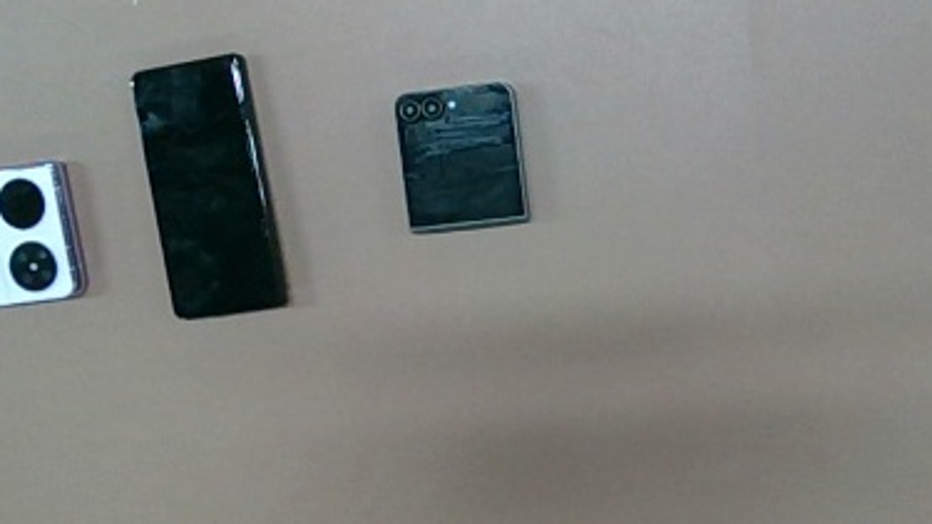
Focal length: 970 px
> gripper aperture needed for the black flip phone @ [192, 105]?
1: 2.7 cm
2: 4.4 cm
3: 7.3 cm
3: 7.3 cm
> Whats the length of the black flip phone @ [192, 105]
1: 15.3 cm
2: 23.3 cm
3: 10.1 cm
1: 15.3 cm
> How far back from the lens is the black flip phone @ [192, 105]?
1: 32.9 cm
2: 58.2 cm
2: 58.2 cm
